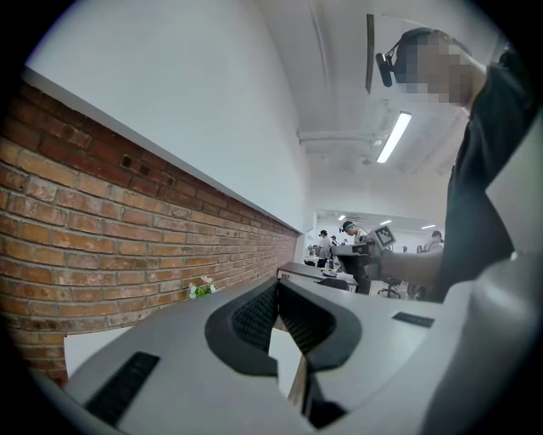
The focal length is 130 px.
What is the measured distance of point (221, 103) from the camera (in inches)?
17.72

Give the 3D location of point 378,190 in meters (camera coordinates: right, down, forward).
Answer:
(2.712, -0.676, 2.749)

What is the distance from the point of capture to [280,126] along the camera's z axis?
1.114m

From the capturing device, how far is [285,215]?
1540 millimetres

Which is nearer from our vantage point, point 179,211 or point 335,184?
point 179,211

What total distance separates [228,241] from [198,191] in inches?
15.89

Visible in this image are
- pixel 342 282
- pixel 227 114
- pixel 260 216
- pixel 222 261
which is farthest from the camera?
pixel 342 282

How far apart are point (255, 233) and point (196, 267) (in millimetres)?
658

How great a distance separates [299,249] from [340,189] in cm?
192.2

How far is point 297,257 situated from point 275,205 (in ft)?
7.716

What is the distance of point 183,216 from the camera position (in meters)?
0.533

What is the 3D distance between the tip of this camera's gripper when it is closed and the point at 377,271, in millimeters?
350

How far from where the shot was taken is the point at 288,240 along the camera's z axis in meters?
2.386

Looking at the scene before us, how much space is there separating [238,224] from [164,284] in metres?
0.615

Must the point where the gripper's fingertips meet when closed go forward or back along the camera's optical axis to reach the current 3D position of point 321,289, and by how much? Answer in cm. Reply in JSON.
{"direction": "back", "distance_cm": 2.5}

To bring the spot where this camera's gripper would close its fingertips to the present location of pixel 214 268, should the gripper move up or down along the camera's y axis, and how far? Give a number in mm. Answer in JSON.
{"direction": "down", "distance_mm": 277}

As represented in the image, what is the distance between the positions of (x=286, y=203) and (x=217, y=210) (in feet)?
3.076

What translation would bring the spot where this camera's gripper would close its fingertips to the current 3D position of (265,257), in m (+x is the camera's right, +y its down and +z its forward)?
(-0.114, 0.432, 1.357)

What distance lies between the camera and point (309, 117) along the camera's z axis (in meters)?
1.761

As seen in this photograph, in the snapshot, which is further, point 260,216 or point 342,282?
point 342,282

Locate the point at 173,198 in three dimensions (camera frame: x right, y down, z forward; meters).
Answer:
(-0.442, -0.081, 0.475)

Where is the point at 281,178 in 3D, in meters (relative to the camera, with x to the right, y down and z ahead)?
(0.073, -0.391, 1.285)

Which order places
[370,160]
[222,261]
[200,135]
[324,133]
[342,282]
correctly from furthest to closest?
[370,160]
[324,133]
[342,282]
[222,261]
[200,135]

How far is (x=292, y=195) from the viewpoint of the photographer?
1739mm

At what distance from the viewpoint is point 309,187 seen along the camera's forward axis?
331.5 centimetres

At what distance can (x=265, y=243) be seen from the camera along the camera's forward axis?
4.722 ft

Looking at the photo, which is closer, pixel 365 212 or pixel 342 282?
pixel 342 282
